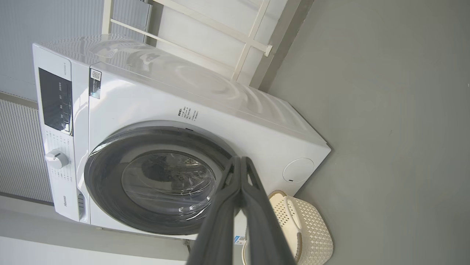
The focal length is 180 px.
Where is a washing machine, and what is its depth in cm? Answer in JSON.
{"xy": [149, 120], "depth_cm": 42.9}
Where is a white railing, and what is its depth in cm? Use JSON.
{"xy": [247, 39], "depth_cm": 103.3}
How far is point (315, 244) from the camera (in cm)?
41.5
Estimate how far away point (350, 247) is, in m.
0.423
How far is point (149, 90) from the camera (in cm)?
39.2
